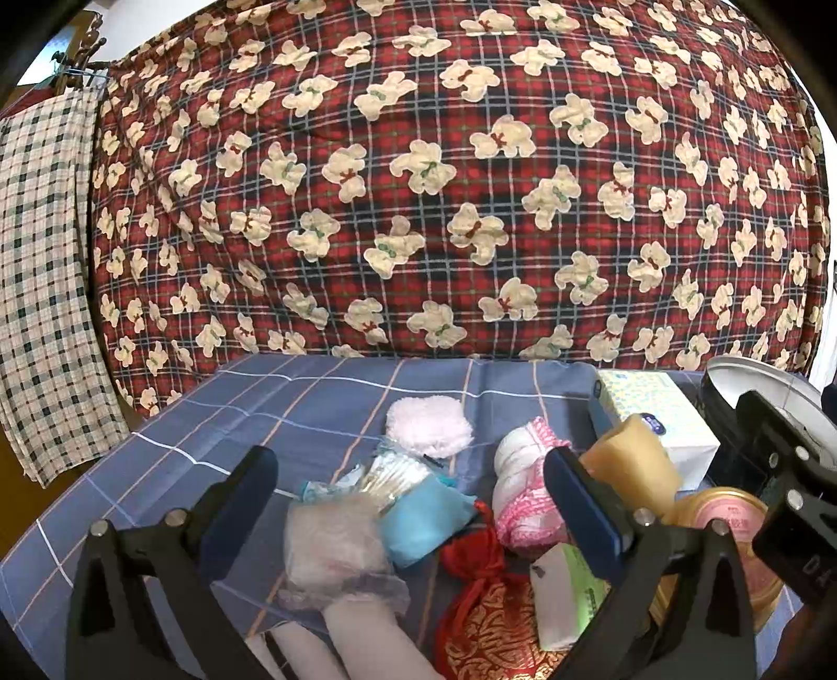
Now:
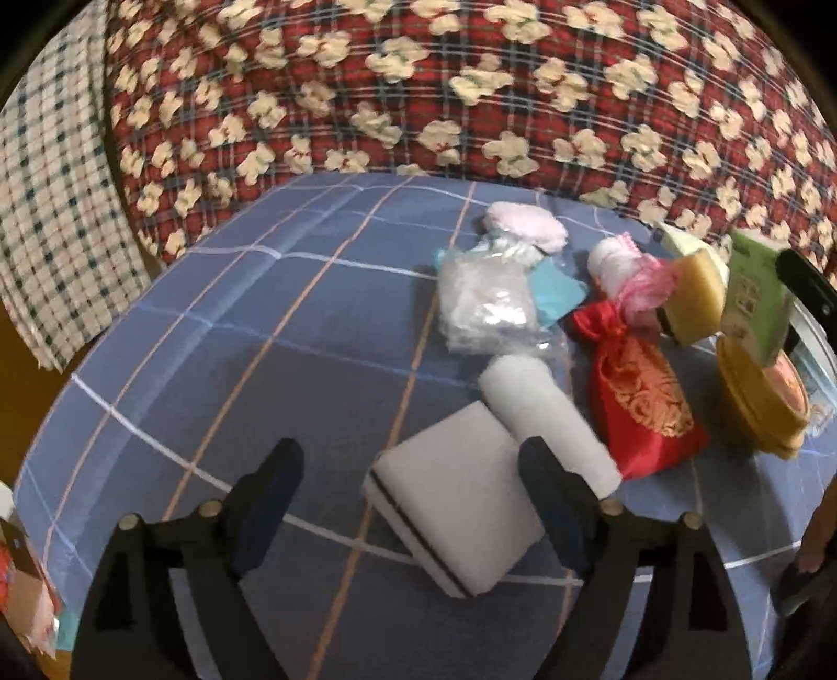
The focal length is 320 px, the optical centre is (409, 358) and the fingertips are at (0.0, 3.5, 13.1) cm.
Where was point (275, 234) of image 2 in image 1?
[197, 435]
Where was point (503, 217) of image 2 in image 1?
[395, 425]
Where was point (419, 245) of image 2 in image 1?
[316, 458]
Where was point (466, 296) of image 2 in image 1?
[300, 552]
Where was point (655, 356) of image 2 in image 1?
[521, 606]
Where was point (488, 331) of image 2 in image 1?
[325, 587]
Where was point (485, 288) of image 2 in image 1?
[321, 541]
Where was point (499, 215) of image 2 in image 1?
[392, 422]
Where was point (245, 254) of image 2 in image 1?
[169, 454]
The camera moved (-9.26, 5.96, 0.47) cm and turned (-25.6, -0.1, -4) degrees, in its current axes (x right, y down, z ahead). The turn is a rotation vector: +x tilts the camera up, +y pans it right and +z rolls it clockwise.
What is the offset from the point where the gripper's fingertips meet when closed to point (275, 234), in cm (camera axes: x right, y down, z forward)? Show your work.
Match in image 1: (197, 435)
Lens distortion: too large to triangulate
Depth by eye: about 28.1 cm
Right of the camera: about -13.2 cm
Down from the camera: about -12.2 cm
Offset = (right, down, depth) - fingertips = (-13.2, -12.2, 28.1) - (0.0, 3.5, 13.1) = (-13.2, -15.7, 15.0) cm
Between the fingers? no
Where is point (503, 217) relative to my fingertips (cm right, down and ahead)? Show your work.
Match in image 1: (395, 425)
Lens distortion: too large to triangulate
Depth by eye: about 25.2 cm
Right of the camera: about 8.2 cm
Down from the camera: about -12.2 cm
Offset = (right, down, depth) - fingertips = (8.2, -12.2, 25.2) - (0.0, 3.5, 13.1) = (8.2, -15.7, 12.1) cm
Between the fingers? no
